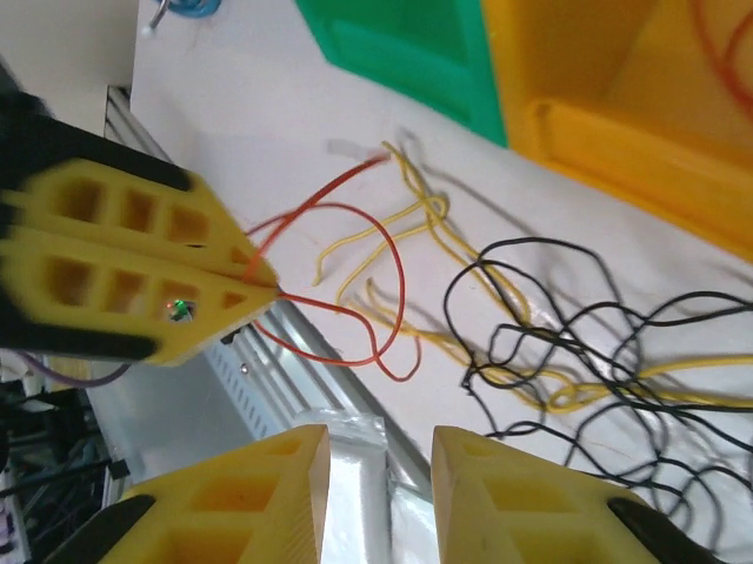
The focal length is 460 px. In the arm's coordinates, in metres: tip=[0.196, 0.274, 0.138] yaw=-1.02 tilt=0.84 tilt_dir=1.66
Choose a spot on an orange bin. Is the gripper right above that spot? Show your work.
Orange bin: pixel (615, 96)
Where the gripper would land: (604, 338)
Error right in the image ≈ 0.000 m
Error up in the image ≈ 0.090 m
Image right, in the arm's axes = (cos(yaw), sin(yaw)) = (cos(-1.02), sin(-1.02)) = (0.523, -0.852)
Image up, in the arm's axes = (-sin(yaw), cos(yaw)) = (0.852, 0.523)
Move = error right * image right + error up * image up = 0.000 * (0.523, -0.852) + 0.090 * (0.852, 0.523) = (0.077, 0.047) m
Goal = tip + move = (0.196, 0.274) + (0.077, 0.047) = (0.273, 0.321) m
Length of the move = sqrt(0.077^2 + 0.047^2) = 0.090 m
Lined up (within 0.02 m)? 0.090 >= 0.02, so no
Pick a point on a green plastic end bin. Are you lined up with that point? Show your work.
Green plastic end bin: pixel (421, 47)
Where the gripper would land: (604, 338)
Error right in the image ≈ -0.058 m
Error up in the image ≈ 0.112 m
Image right, in the arm's axes = (cos(yaw), sin(yaw)) = (cos(-1.02), sin(-1.02)) = (0.523, -0.852)
Image up, in the arm's axes = (-sin(yaw), cos(yaw)) = (0.852, 0.523)
Move = error right * image right + error up * image up = -0.058 * (0.523, -0.852) + 0.112 * (0.852, 0.523) = (0.065, 0.108) m
Goal = tip + move = (0.196, 0.274) + (0.065, 0.108) = (0.261, 0.382) m
Length of the move = sqrt(0.065^2 + 0.108^2) = 0.126 m
Lined up (within 0.02 m)? 0.126 >= 0.02, so no
